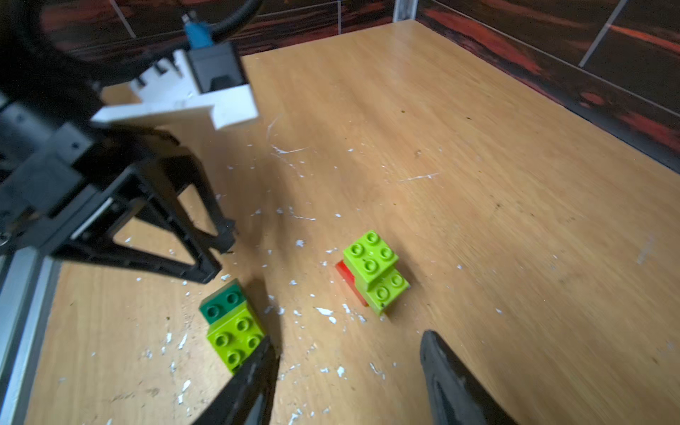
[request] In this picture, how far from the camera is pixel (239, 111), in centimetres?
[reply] The camera sees pixel (239, 111) at a depth of 15.8 cm.
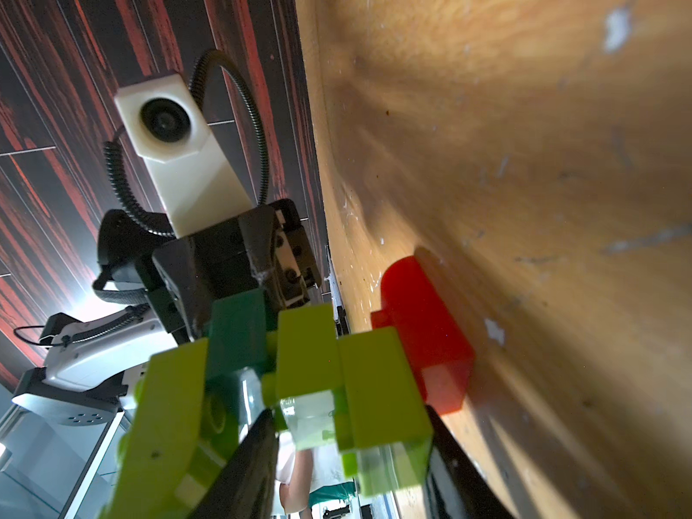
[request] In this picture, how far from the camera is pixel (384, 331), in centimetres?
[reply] The camera sees pixel (384, 331) at a depth of 8.9 cm.
